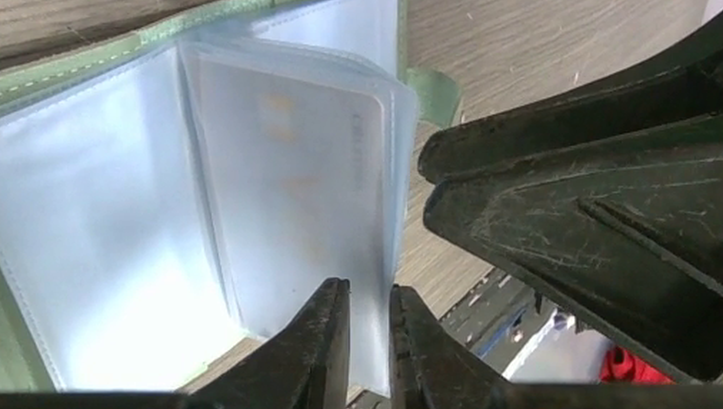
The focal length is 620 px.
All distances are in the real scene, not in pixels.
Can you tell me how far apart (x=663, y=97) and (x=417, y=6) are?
9.6 cm

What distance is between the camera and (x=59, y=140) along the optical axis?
13.3 cm

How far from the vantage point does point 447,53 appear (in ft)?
0.824

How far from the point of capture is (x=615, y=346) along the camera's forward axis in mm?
797

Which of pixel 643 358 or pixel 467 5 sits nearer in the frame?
pixel 643 358

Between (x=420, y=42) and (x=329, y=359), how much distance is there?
0.163m

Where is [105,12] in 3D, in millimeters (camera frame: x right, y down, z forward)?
(-55, -41, 133)

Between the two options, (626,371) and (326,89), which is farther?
(626,371)

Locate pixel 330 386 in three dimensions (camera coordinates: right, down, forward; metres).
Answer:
(-0.005, 0.029, 0.097)

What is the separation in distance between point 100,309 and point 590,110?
13.7 cm

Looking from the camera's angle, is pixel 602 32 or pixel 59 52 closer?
pixel 59 52

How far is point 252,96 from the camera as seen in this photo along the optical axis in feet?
0.461

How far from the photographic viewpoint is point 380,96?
12.2cm

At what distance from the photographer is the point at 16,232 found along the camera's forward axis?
0.132m

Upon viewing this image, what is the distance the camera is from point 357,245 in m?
0.144

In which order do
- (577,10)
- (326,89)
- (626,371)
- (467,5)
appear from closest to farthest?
(326,89) < (467,5) < (577,10) < (626,371)

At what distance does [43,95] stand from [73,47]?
12 mm

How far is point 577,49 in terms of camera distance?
366mm

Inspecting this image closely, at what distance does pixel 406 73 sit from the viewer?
230 mm

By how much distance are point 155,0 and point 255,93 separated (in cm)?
3.1

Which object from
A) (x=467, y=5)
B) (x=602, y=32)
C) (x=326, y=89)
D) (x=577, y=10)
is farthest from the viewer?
(x=602, y=32)

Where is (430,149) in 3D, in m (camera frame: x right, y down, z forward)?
(0.019, -0.015, 0.169)

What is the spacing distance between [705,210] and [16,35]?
149 mm
